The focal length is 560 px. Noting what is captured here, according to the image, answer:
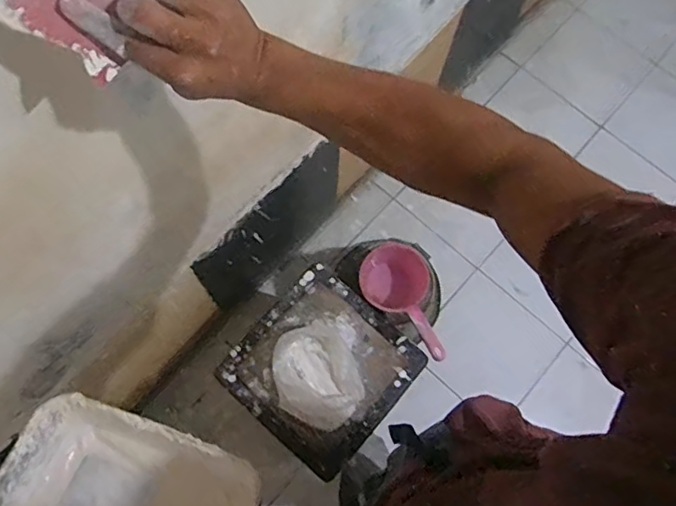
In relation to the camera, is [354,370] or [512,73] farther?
[512,73]

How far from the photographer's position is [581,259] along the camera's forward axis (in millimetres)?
347

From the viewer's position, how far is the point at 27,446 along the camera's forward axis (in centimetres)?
38.7

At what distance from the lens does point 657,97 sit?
5.449 feet

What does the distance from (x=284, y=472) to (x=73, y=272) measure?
32.46 inches

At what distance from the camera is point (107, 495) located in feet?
1.334

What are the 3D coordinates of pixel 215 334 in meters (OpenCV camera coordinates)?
(-0.296, 0.198, 1.361)

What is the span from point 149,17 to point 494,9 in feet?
4.467

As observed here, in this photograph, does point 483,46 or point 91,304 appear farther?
point 483,46

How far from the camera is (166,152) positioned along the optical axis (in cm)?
69.4

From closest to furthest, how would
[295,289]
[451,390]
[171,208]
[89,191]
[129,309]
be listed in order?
[89,191]
[171,208]
[129,309]
[295,289]
[451,390]

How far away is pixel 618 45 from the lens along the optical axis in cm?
167.5

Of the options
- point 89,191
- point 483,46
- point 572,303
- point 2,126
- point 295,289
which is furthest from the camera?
point 483,46

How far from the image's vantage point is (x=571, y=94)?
5.415ft

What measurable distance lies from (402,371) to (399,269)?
222 mm

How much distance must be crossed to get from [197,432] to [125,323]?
43.5 cm

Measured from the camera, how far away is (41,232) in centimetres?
61.7

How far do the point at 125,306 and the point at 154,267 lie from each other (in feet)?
0.339

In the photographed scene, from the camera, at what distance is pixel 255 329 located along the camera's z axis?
1.074 m

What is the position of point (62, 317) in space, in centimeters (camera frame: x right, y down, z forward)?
(-36.4, 8.6, 74.4)

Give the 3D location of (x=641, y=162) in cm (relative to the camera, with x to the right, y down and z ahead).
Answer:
(88.5, -26.4, 164.5)

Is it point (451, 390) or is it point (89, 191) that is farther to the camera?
point (451, 390)

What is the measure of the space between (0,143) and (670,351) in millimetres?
528
